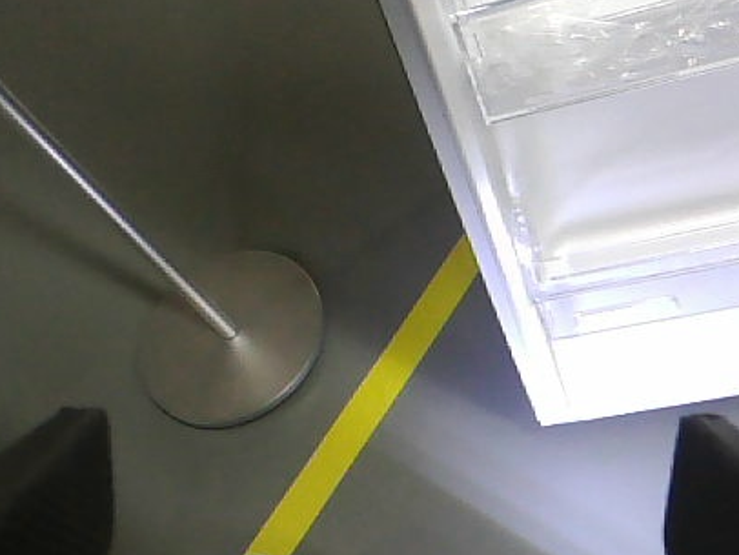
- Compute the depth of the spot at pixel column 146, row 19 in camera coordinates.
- Roughly 1.86 meters
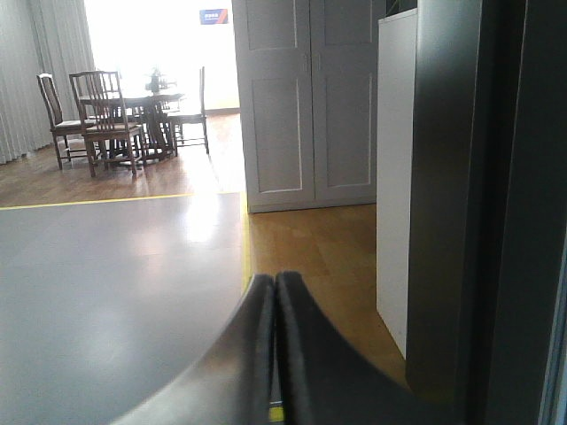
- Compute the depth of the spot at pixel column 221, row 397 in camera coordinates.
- Roughly 0.06 meters
